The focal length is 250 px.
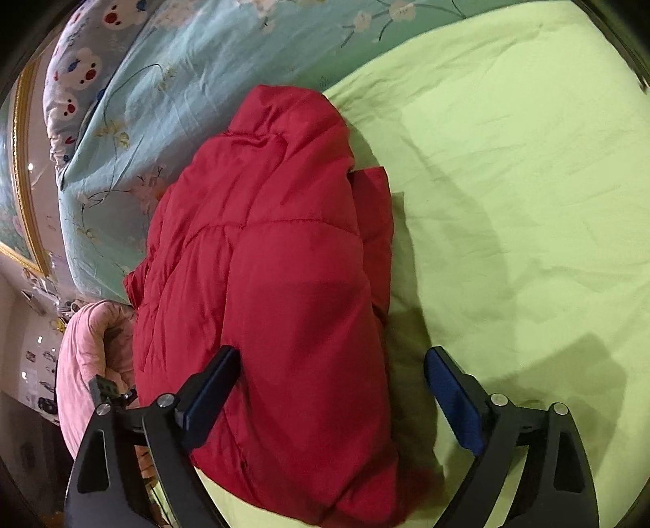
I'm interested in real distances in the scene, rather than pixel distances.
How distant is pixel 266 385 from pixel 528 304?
11.4 centimetres

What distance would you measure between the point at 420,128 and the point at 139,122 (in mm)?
316

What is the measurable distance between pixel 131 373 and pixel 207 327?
782 mm

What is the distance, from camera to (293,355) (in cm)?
8.3

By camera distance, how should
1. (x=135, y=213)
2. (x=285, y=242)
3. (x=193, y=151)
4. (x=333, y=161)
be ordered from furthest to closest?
1. (x=135, y=213)
2. (x=193, y=151)
3. (x=333, y=161)
4. (x=285, y=242)

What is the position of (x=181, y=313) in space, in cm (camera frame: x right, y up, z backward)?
(-8.8, -2.1, -13.1)

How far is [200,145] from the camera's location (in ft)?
0.789

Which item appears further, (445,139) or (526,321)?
(445,139)

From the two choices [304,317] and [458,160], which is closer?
[304,317]

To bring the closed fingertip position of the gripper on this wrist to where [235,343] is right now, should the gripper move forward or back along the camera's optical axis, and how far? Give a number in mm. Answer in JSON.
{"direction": "back", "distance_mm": 25}

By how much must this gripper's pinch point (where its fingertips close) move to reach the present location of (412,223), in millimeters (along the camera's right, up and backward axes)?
(48, 68, -10)

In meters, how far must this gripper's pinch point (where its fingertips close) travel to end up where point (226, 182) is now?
0.124

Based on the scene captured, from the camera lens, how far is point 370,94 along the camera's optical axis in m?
0.179

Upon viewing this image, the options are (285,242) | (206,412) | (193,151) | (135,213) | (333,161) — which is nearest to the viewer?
(206,412)

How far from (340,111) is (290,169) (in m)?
0.133

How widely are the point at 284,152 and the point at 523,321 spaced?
0.495 ft

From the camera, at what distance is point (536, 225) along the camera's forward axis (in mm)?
86

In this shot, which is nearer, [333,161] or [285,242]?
[285,242]

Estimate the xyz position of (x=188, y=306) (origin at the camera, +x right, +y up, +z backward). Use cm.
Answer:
(-8.2, -1.7, -12.9)

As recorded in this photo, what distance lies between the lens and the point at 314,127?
12.9 cm

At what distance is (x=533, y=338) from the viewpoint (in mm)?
77

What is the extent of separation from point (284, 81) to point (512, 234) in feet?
0.798

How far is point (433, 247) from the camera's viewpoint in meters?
0.126

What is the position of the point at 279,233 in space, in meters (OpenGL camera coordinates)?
(-0.021, 0.019, -0.104)

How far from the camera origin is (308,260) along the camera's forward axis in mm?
93

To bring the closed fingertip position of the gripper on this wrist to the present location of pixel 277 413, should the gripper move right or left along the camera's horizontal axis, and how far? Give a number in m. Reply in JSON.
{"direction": "left", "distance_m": 0.019}

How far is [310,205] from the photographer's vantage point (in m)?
0.103
